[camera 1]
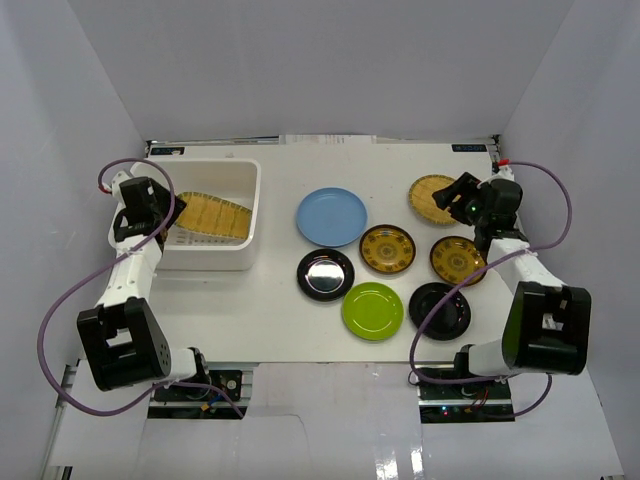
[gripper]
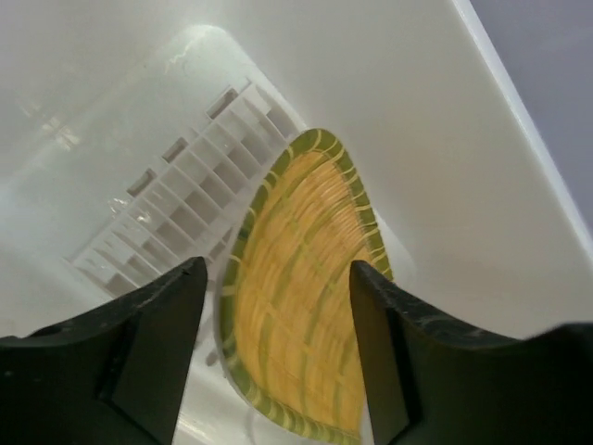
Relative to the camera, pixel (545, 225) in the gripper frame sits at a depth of 22.4 cm.
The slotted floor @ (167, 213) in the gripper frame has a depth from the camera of 24.7 cm.
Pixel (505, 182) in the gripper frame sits 21.6 cm from the camera.
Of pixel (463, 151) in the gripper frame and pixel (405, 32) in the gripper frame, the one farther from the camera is pixel (463, 151) in the gripper frame.
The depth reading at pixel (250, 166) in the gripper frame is 27.0 cm.
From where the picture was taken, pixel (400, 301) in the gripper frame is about 9.6 cm away.
